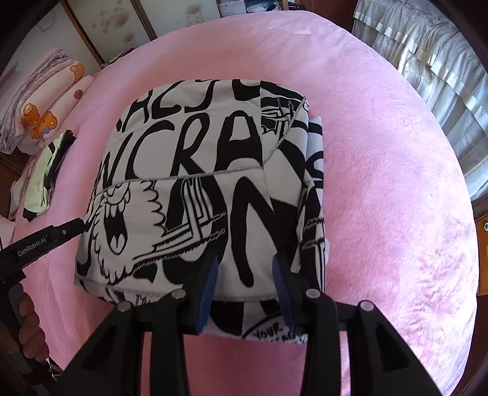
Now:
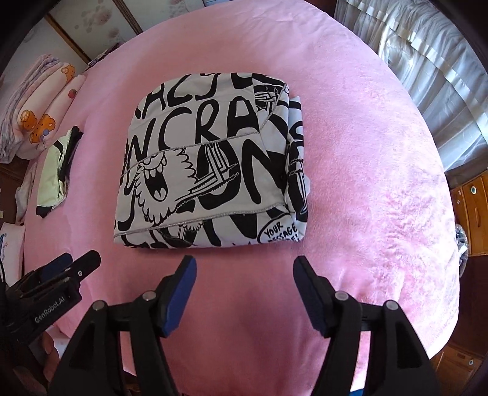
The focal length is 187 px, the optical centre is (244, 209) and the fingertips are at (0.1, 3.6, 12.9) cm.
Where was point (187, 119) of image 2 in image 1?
[167, 139]
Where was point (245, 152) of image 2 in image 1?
[238, 197]
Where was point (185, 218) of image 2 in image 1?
[143, 287]
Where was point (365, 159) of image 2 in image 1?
[401, 209]
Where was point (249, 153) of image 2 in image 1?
[245, 200]
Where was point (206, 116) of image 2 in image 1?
[190, 136]
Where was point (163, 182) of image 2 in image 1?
[123, 227]
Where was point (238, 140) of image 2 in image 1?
[230, 178]
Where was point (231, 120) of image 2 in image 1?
[224, 144]
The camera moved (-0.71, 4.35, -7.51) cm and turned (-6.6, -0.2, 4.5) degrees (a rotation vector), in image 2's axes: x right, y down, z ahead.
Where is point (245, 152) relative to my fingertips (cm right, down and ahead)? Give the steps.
Match in image 1: (238, 197)
Lens distortion: small
With the camera's turn undone = (238, 197) rotated by (6.6, 0.2, -4.5) degrees = (237, 176)
Disparity in y = 176 - 152 = 24 px
Pixels from centre = 176 - 209 = -33 px
Depth = (focal length × move down - pixels from centre × move ahead) / disparity = (187 × 4.35 - (-33) × (-7.51)) / 24 = (813.45 - 247.83) / 24 = 565.62 / 24 = 23.6 cm
Right of the camera ≈ 0.1 cm
Down from the camera ≈ -7.4 cm
From the fingertips = (right, down, depth) - fingertips = (0.1, -7.4, 23.6) - (0.1, 3.6, 12.9) = (0.0, -11.0, 10.7) cm
Between the fingers? no
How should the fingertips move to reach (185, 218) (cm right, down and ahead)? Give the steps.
Match in image 1: (143, 287)
Lens distortion: too large to triangulate
Depth ≈ 20.9 cm
Right of the camera ≈ -6.8 cm
Down from the camera ≈ 1.0 cm
From the fingertips = (right, down, depth) - fingertips = (-6.8, 1.0, 20.9) - (0.1, 3.6, 12.9) = (-6.9, -2.6, 8.0) cm
Between the fingers? no
